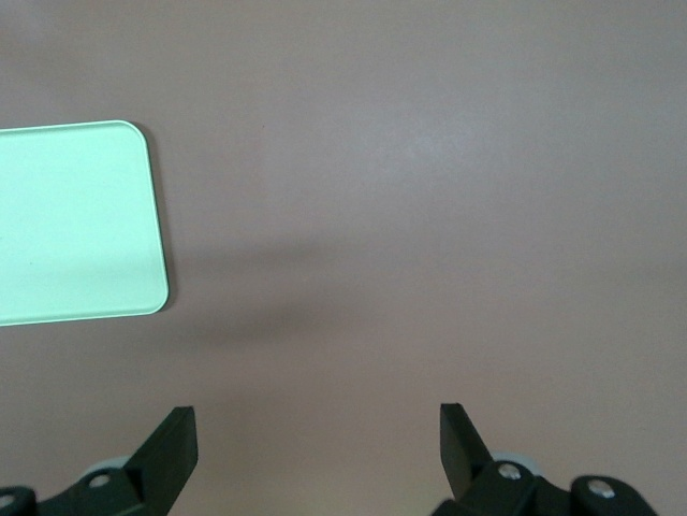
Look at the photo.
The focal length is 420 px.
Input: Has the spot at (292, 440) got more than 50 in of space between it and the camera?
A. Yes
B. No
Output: B.
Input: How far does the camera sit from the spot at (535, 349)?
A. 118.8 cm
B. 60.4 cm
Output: B.
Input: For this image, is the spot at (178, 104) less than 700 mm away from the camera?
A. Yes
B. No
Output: A.
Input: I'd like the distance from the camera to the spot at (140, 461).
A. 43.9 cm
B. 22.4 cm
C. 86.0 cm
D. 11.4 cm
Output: D.
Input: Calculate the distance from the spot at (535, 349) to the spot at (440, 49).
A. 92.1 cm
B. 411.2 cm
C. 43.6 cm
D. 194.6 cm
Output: C.
